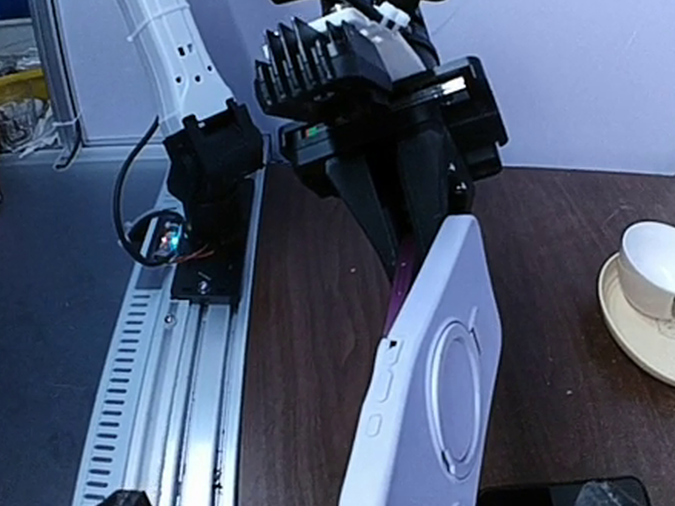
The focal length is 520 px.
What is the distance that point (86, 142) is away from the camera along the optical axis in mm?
698

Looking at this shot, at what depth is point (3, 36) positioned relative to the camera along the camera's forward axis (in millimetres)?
719

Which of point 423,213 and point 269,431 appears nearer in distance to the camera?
point 423,213

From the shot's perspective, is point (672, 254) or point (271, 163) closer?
point (672, 254)

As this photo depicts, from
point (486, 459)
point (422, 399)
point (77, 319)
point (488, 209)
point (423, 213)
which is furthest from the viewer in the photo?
point (488, 209)

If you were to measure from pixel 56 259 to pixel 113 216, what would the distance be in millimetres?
90

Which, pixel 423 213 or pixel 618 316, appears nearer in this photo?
pixel 423 213

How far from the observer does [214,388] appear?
42.5cm

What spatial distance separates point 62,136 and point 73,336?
1.192 feet

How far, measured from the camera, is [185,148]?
0.45 m

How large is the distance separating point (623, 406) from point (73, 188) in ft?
2.24

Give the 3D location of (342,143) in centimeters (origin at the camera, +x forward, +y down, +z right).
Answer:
(21.9, -4.6, 0.2)

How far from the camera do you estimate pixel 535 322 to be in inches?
19.27

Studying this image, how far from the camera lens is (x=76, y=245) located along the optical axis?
54.4cm

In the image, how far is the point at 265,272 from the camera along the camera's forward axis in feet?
1.74

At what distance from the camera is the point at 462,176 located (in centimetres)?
23.3

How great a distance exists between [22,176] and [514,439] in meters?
0.69

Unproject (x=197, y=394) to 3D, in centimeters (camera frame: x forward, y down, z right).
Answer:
(41.9, 11.9, -11.8)

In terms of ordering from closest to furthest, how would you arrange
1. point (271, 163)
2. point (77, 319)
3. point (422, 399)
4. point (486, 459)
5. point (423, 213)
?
point (422, 399) → point (423, 213) → point (486, 459) → point (77, 319) → point (271, 163)

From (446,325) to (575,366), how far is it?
13.72 inches

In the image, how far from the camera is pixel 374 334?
1.562 ft

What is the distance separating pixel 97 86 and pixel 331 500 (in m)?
0.60

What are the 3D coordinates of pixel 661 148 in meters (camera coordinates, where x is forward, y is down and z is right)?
(0.748, -0.175, 0.544)
